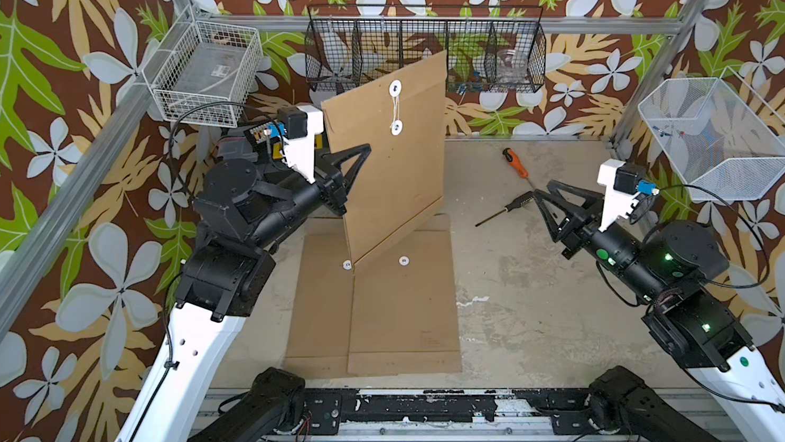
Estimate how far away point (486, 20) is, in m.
0.933
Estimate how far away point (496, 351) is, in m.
0.838
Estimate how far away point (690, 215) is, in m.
0.943
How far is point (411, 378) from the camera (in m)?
0.800
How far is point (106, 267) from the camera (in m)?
0.681
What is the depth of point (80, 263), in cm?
62.9
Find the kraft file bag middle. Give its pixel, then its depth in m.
(404, 312), 0.889 m
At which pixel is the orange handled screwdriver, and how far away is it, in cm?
(515, 163), 114.0 cm
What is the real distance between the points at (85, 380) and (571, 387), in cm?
88.8
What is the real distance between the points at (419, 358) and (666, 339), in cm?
49.7
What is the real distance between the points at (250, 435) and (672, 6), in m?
1.227
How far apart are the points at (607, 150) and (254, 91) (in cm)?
109.0
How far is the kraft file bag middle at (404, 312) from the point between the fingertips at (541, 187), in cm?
47.0
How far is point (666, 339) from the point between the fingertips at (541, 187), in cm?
24.4
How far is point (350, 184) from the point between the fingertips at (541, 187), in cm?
28.9
